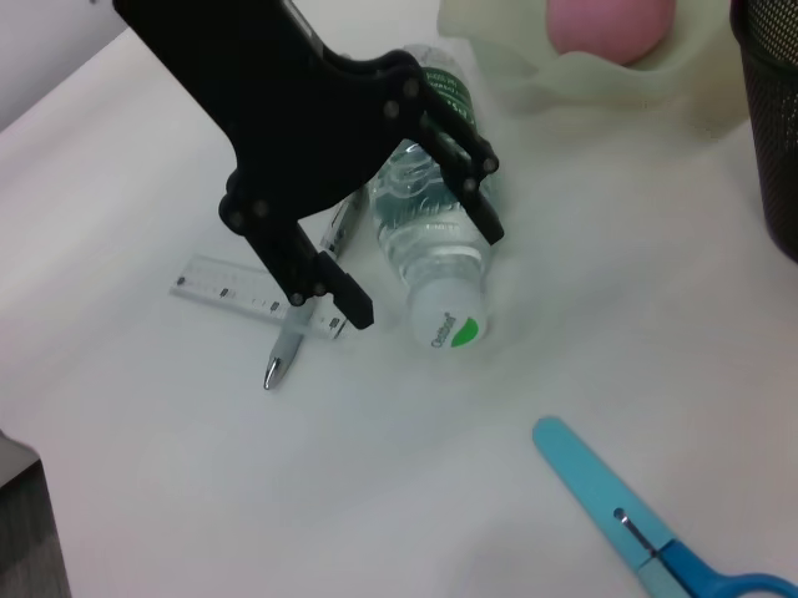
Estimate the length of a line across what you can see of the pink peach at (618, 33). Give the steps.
Real size ≈ 6.2 cm
Opposite edges: (546, 33), (668, 33)
Size in pixels = 668 - 546 = 122 px
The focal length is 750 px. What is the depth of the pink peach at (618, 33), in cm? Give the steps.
Distance = focal length * real size / size in pixels = 750 * 6.2 / 122 = 38.1 cm
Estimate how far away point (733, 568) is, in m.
0.250
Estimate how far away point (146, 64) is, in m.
0.687
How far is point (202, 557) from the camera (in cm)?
34.7
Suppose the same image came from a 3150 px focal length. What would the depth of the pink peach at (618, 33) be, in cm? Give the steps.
Distance = focal length * real size / size in pixels = 3150 * 6.2 / 122 = 160.1 cm
